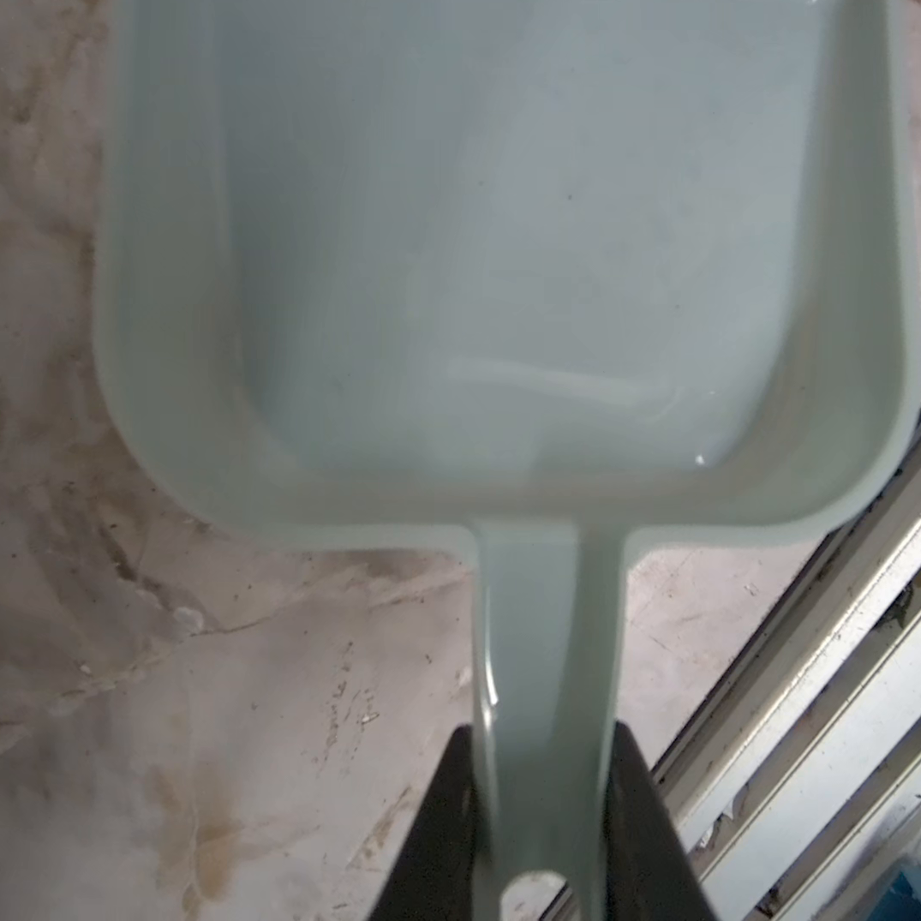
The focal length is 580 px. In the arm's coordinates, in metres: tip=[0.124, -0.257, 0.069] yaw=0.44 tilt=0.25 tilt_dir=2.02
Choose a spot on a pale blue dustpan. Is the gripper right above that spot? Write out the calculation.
Pale blue dustpan: at (506, 290)
Where the gripper would land: (528, 771)
Gap right in the picture ≈ -0.004 m
Gap up in the picture ≈ 0.071 m
Picture right, in the arm's axes = (cos(yaw), sin(yaw)) = (cos(0.44), sin(0.44)) = (0.905, 0.426)
Picture up, in the arm's axes = (-sin(yaw), cos(yaw)) = (-0.426, 0.905)
Move = gap right · picture right + gap up · picture up = -0.004 · (0.905, 0.426) + 0.071 · (-0.426, 0.905) = (-0.034, 0.063) m
Target = tip + move = (0.124, -0.257) + (-0.034, 0.063) = (0.090, -0.194) m
Distance to move = √((-0.034)² + 0.063²) = 0.072 m
Lined up (within 0.02 m)? 0.072 ≥ 0.02, so no
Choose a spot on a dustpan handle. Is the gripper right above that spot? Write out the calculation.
Dustpan handle: at (547, 626)
Where the gripper would land: (528, 771)
Gap right in the picture ≈ 0.002 m
Gap up in the picture ≈ 0.028 m
Picture right, in the arm's axes = (cos(yaw), sin(yaw)) = (cos(0.44), sin(0.44)) = (0.905, 0.426)
Picture up, in the arm's axes = (-sin(yaw), cos(yaw)) = (-0.426, 0.905)
Move = gap right · picture right + gap up · picture up = 0.002 · (0.905, 0.426) + 0.028 · (-0.426, 0.905) = (-0.010, 0.026) m
Target = tip + move = (0.124, -0.257) + (-0.010, 0.026) = (0.114, -0.231) m
Distance to move = √((-0.010)² + 0.026²) = 0.028 m
Lined up (within 0.02 m)? 0.028 ≥ 0.02, so no
